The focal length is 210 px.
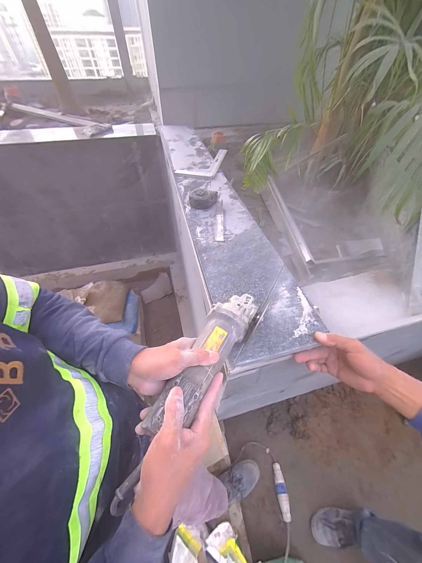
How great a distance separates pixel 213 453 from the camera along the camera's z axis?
0.827 m

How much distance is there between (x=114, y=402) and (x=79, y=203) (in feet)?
5.159

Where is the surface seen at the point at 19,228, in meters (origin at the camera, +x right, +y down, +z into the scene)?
(-1.403, -0.385, 1.522)

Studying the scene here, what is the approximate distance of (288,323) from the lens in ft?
1.414

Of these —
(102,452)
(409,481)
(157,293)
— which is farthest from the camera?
(157,293)

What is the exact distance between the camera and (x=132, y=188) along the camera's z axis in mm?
1447

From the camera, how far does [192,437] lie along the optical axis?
25.2cm

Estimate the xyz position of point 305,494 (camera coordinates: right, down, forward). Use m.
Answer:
(0.477, 1.077, 1.053)

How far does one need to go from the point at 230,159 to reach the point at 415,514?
2.089 meters

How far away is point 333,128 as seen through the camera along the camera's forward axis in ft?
2.841

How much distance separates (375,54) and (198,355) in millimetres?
700

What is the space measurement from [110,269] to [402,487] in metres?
2.394

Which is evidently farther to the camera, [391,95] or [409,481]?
[409,481]

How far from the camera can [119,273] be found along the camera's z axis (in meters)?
1.934

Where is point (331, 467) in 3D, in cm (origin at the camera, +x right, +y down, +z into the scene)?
(63.1, 97.0, 108.6)

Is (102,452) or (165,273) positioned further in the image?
(165,273)

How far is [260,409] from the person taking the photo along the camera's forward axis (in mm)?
1254

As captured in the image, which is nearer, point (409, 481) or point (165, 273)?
point (409, 481)

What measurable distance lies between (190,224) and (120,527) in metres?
0.621

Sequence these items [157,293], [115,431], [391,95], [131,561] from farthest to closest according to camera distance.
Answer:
1. [157,293]
2. [391,95]
3. [115,431]
4. [131,561]

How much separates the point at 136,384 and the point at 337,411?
1497 millimetres

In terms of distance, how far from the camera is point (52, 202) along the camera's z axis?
1439 millimetres

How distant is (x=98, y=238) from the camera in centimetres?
173.3
